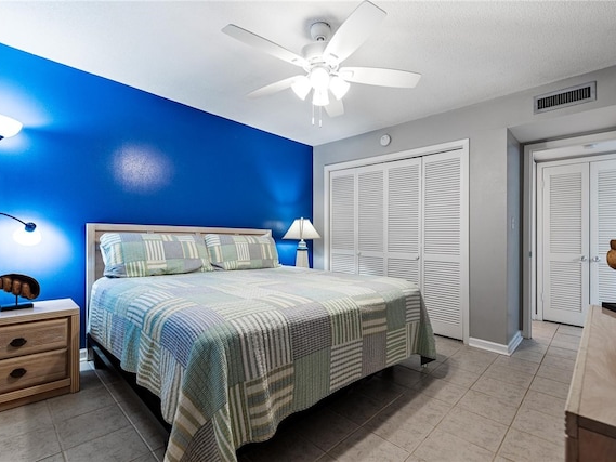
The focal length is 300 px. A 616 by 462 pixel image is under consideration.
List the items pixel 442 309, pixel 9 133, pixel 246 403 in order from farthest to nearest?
pixel 442 309, pixel 9 133, pixel 246 403

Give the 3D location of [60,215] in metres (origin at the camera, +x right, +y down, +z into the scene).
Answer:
(-2.03, -0.12, 2.52)

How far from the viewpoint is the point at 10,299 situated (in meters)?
2.33

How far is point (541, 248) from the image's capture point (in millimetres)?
3927

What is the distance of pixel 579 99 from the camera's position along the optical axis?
2.47 meters

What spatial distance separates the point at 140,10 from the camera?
190 cm

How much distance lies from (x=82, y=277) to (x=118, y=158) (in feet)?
3.65

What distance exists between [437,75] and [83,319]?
12.0 feet

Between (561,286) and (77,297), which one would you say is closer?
(77,297)

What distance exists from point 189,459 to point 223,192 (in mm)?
2907

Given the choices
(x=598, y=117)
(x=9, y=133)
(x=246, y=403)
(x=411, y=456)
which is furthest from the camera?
(x=598, y=117)

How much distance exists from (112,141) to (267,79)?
1.54 metres

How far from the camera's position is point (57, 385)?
1.99m

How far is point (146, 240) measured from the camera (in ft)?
8.60

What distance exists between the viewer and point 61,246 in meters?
2.52

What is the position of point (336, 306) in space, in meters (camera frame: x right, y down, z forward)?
(0.16, 0.42, 1.66)

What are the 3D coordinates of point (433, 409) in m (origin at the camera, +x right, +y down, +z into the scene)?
(0.79, 1.12, 1.88)

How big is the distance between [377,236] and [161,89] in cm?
290

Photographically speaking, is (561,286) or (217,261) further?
(561,286)

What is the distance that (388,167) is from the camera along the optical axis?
12.5ft

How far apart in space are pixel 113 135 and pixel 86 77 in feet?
1.65

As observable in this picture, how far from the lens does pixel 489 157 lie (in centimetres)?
294

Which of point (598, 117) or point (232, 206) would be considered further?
point (232, 206)
